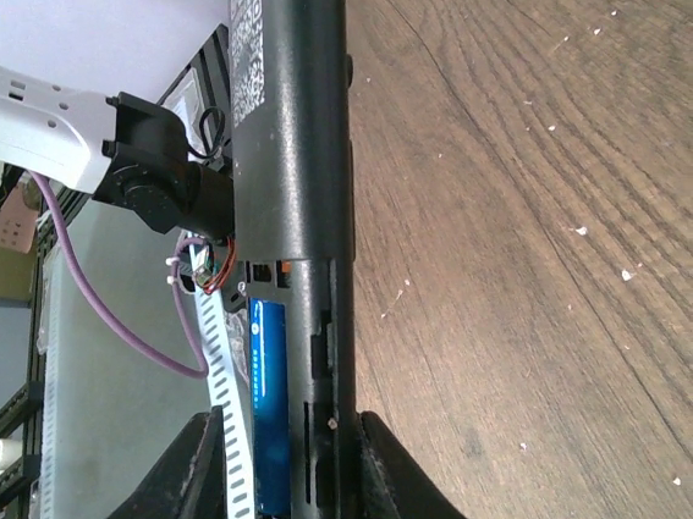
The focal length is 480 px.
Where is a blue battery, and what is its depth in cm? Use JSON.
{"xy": [268, 316], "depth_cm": 8.6}
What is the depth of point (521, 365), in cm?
26.2
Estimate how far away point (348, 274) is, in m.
0.077
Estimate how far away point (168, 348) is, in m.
0.510
